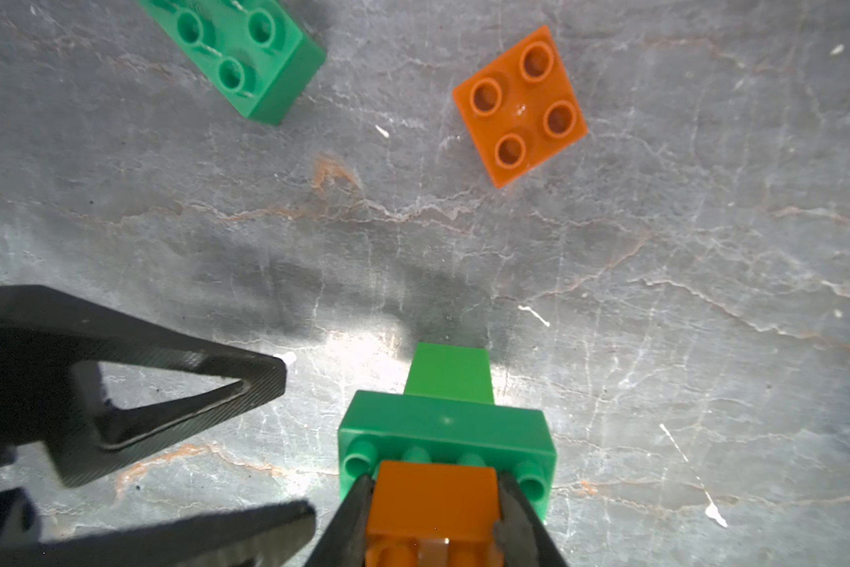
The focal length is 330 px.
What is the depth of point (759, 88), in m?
0.11
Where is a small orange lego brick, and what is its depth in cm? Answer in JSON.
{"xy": [515, 102], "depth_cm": 10.3}
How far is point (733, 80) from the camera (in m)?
0.11
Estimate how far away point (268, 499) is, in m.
0.19
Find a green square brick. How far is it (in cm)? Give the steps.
Position in the image: (449, 372)
Edges: (410, 367), (491, 377)
Size in pixels = √((491 - 410)² + (377 - 367)²) = 82 px
True size ≈ 3.1 cm
Depth = focal length · true size / size in pixels = 330 · 3.1 / 82 = 12.5 cm
